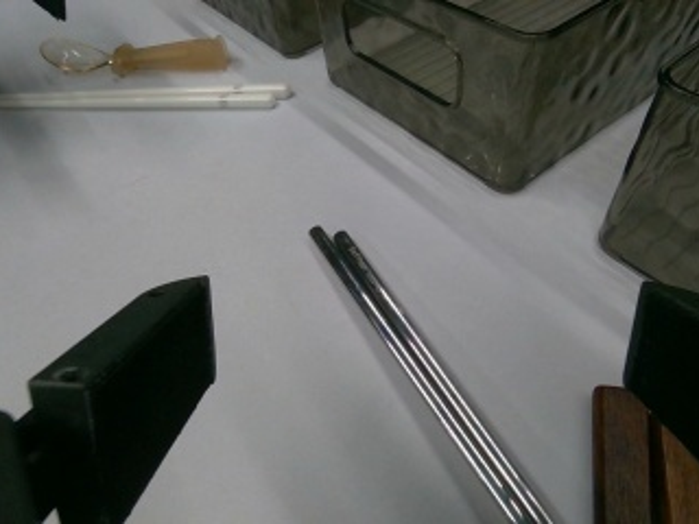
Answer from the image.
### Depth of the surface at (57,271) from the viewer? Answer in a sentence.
Looking through the camera, the surface at (57,271) is about 22.4 cm away.

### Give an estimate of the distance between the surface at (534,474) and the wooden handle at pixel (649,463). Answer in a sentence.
As the crow flies, the surface at (534,474) to the wooden handle at pixel (649,463) is 3.5 cm.

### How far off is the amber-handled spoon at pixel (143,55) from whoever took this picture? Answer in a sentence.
The range from the camera to the amber-handled spoon at pixel (143,55) is 32.5 cm.

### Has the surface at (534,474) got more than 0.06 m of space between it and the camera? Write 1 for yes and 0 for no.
1

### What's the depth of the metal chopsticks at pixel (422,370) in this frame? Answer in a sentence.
The metal chopsticks at pixel (422,370) sits 16.8 cm from the camera.

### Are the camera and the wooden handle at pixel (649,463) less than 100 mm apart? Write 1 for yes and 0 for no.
0

